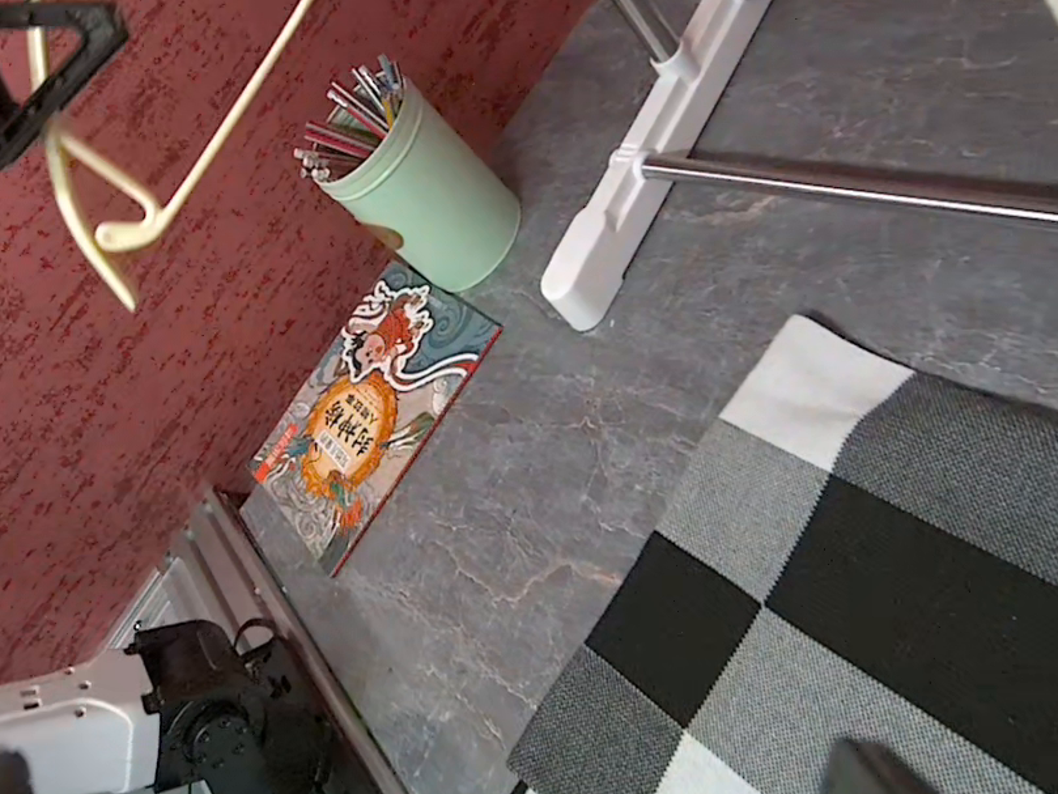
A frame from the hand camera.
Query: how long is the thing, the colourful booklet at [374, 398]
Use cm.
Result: Estimated 23.2 centimetres.
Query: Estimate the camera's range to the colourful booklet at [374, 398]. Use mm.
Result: The camera is 771 millimetres from the colourful booklet at [374, 398].
